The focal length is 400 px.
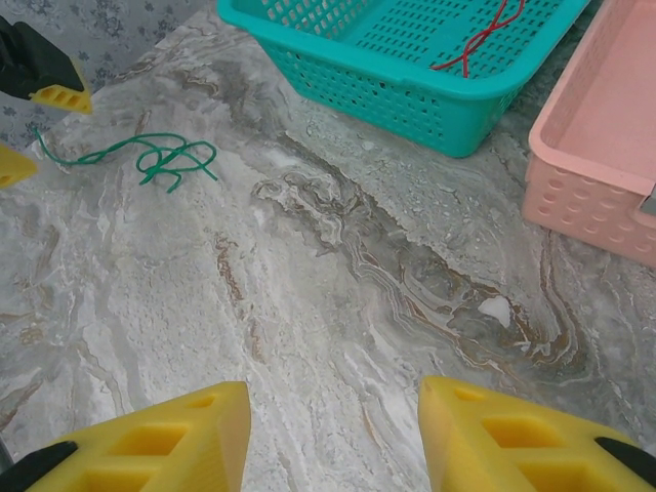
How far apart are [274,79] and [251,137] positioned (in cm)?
8.5

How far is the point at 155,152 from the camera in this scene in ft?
1.362

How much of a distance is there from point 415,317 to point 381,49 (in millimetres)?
290

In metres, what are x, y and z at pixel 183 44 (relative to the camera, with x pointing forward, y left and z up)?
(0.507, 0.186, 0.258)

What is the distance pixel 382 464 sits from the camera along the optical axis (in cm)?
23.4

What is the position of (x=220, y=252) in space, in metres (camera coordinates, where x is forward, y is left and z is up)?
(0.334, 0.091, -0.005)

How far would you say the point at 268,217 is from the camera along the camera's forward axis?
1.122 feet

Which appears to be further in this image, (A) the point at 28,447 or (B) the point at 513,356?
(A) the point at 28,447

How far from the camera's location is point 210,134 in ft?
1.347

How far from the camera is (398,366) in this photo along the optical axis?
260mm

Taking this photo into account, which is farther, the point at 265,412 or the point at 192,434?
the point at 265,412

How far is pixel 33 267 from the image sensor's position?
0.372m

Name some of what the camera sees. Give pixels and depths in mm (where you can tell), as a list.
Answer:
- teal basket (410, 104): 285 mm
- green cable (169, 158)
- red cable (482, 36)

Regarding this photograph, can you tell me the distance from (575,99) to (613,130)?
0.144ft

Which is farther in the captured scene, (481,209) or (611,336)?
(481,209)

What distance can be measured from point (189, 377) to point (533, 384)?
8.99 inches

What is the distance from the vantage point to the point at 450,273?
0.283m

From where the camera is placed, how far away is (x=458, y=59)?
1.194 ft
